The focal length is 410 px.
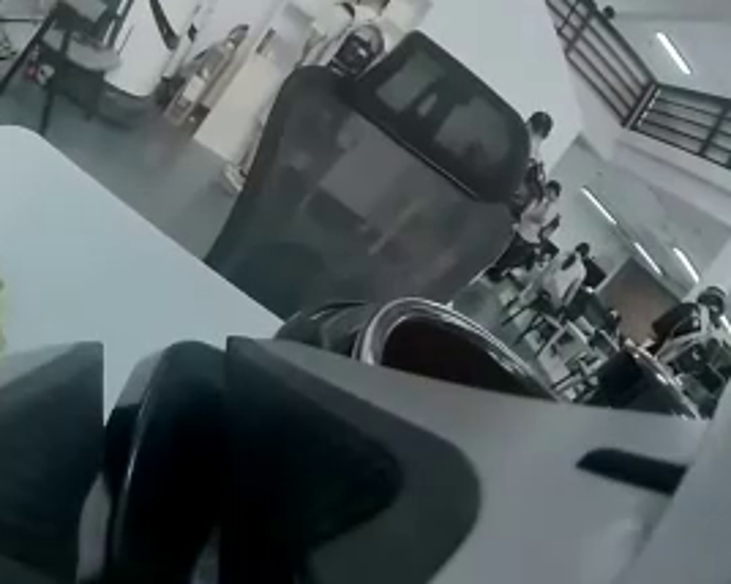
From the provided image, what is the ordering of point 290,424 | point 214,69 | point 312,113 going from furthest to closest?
point 214,69 > point 312,113 > point 290,424

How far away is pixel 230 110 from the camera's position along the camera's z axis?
2756 mm

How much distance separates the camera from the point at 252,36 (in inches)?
109.19

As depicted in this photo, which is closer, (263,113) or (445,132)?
(445,132)

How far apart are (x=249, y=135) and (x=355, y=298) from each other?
248.3 cm

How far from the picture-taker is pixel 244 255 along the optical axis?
2.347ft

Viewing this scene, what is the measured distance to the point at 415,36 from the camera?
63.3cm

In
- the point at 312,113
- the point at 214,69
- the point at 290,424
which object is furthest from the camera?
the point at 214,69

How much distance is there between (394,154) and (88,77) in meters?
2.024

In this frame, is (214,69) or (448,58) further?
(214,69)

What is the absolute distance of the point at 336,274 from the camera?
31.41 inches

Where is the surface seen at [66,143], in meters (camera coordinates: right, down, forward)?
(-1.415, -0.659, 1.565)

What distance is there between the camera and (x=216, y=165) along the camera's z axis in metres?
2.702

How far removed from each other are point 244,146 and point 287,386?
10.276 ft

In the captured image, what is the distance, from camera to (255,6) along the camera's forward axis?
2.712 m

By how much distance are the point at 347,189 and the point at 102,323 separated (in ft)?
1.663

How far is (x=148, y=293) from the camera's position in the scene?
0.380 m

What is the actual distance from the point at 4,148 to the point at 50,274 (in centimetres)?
18.3

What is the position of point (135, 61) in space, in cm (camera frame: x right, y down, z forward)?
(-118.8, -122.8, 176.9)

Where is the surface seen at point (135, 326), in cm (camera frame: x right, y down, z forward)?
(-19.6, 4.2, 34.4)

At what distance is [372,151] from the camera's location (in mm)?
720

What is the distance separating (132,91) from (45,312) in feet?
7.191
